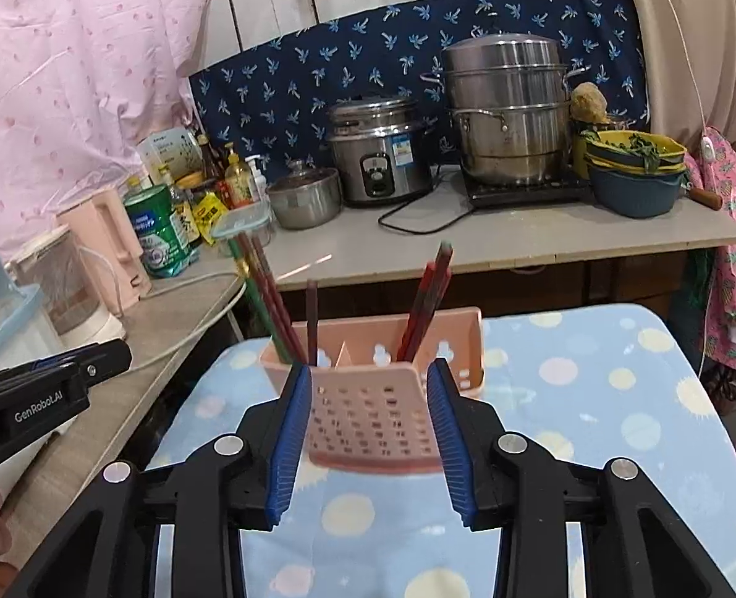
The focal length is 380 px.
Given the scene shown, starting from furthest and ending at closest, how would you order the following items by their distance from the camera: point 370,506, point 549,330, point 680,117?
point 680,117, point 549,330, point 370,506

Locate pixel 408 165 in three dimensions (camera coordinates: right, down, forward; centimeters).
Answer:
(9.6, -31.5, 86.8)

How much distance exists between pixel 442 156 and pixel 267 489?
1179mm

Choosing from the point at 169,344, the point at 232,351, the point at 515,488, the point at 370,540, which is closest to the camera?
the point at 515,488

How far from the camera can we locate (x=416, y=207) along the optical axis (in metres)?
0.882

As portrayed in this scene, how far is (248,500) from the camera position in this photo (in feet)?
0.220

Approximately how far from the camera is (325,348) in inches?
14.38

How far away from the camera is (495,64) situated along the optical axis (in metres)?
0.612

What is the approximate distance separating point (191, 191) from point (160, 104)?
0.331 m

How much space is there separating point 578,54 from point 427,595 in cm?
122.9

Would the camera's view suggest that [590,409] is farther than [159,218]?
No

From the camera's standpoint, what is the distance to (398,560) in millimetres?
273

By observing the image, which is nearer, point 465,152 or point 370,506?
point 370,506

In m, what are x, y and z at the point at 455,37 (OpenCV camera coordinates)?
(0.249, -0.733, 0.875)

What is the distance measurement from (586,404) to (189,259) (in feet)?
2.865

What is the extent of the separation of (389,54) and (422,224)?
563mm

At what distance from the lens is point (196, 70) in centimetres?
106.7

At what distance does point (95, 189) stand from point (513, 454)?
1.017 m

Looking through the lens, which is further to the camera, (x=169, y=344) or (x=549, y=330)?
(x=169, y=344)

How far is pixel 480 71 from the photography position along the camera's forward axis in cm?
63.9

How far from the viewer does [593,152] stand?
25.18 inches

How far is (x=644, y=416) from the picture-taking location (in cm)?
31.4

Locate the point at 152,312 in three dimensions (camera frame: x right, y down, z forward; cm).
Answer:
(-40.6, 3.0, 64.2)
